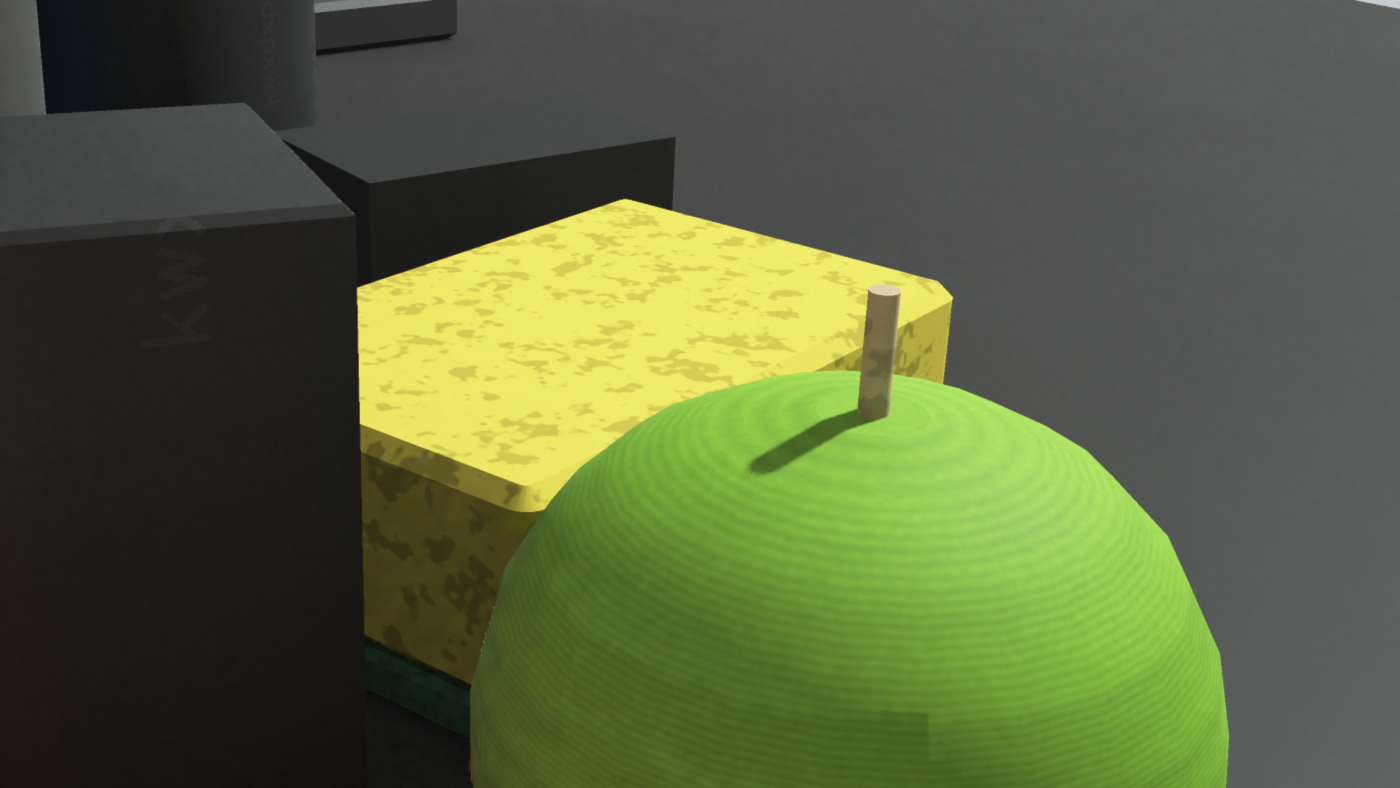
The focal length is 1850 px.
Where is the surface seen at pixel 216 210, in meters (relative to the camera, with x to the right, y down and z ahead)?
(-0.035, -0.013, 0.135)

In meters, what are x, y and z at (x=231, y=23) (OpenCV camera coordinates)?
(-0.090, -0.071, 0.356)

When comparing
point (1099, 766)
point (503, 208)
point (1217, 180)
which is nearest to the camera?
point (1099, 766)

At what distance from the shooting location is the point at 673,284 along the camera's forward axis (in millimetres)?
246

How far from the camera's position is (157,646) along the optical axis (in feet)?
0.474

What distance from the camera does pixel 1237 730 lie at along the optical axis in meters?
0.212

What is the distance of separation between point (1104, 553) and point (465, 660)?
8.3cm

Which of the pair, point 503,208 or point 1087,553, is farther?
point 503,208

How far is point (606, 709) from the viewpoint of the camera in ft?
0.431

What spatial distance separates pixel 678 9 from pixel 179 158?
1.487ft

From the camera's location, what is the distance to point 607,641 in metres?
0.133

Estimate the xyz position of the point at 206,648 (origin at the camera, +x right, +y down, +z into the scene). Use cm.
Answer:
(-3.9, 2.0, 14.7)

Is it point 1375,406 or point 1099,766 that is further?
point 1375,406

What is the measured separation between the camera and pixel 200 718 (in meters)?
0.149

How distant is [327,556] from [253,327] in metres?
0.021

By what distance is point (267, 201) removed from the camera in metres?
0.138

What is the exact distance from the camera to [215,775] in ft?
0.496

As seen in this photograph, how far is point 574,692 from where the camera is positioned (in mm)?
134

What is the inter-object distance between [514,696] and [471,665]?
0.058 m

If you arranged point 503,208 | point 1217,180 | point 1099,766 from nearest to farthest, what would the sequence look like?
point 1099,766 < point 503,208 < point 1217,180

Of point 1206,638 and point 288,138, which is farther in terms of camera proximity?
point 288,138

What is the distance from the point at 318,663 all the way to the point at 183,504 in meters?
0.019
